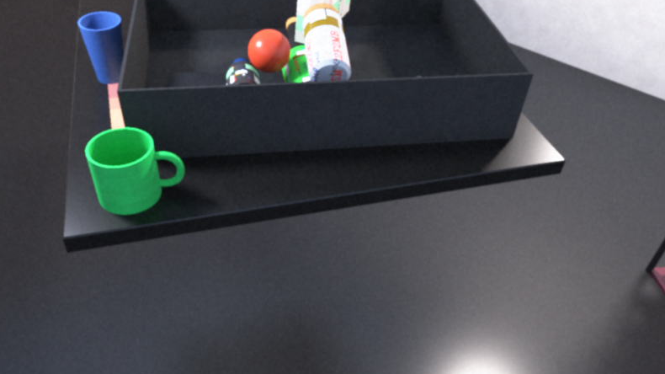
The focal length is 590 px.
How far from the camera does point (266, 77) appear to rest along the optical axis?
105.2 centimetres

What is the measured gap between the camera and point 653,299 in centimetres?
193.8

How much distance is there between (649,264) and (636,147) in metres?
0.74

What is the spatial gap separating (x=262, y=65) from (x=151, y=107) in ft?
0.61

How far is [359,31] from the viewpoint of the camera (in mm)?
1201

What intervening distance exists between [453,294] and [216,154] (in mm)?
1232

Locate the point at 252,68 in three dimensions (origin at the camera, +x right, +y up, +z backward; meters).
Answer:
(-0.124, 0.185, -0.915)

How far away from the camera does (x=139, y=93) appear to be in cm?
79.3

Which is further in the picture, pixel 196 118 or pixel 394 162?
pixel 394 162

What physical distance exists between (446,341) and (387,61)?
98.9 centimetres

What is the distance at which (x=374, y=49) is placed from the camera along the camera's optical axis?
1.15 m

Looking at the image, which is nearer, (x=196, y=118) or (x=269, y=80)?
(x=196, y=118)

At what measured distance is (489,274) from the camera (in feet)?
6.49

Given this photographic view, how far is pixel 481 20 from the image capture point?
40.88 inches

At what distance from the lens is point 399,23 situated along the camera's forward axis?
4.033ft

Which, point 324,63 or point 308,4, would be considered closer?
point 324,63

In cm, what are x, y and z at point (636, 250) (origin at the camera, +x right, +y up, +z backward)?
(108.1, -22.6, -209.9)
